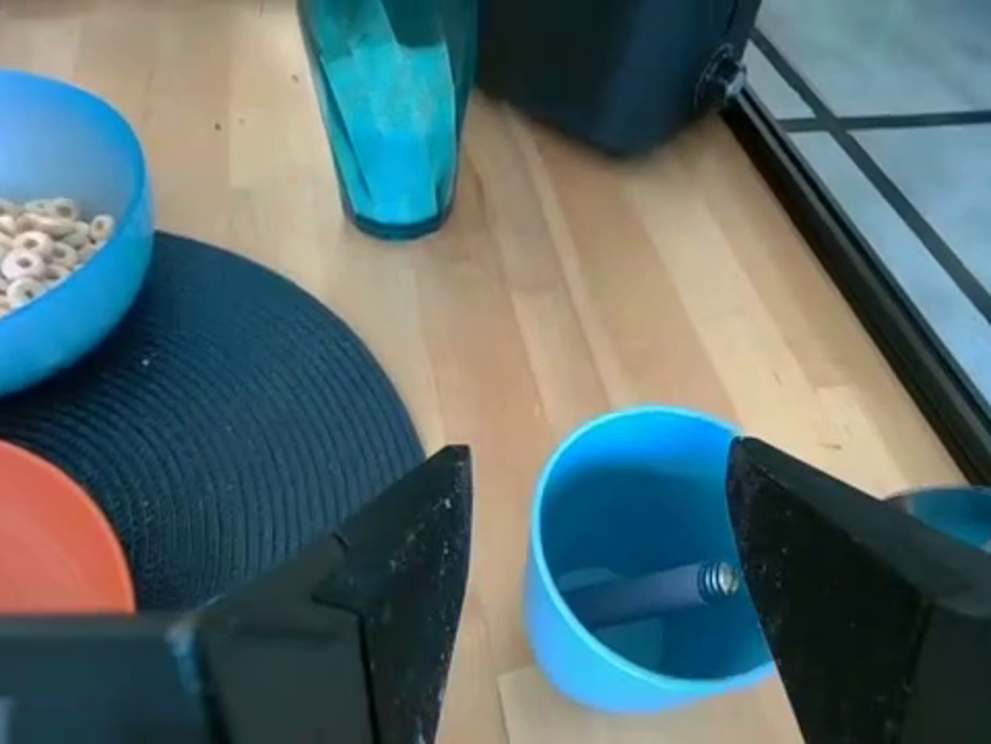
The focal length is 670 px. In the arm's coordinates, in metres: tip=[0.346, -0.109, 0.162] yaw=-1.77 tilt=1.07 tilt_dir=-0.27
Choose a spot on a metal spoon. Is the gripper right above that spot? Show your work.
Metal spoon: at (659, 592)
Going straight down, the gripper lands at: (500, 721)
Error right in the picture ≈ 0.042 m
Error up in the picture ≈ 0.022 m
Picture right, in the arm's axes = (cos(yaw), sin(yaw)) = (cos(-1.77), sin(-1.77)) = (-0.198, -0.980)
Picture up, in the arm's axes = (-sin(yaw), cos(yaw)) = (0.980, -0.198)
Move = error right * picture right + error up * picture up = 0.042 * (-0.198, -0.980) + 0.022 * (0.980, -0.198) = (0.013, -0.046) m
Target = tip + move = (0.346, -0.109) + (0.013, -0.046) = (0.359, -0.155) m
Length of the move = sqrt(0.013^2 + (-0.046)^2) = 0.048 m
Lined up (within 0.02 m)? 0.048 >= 0.02, so no
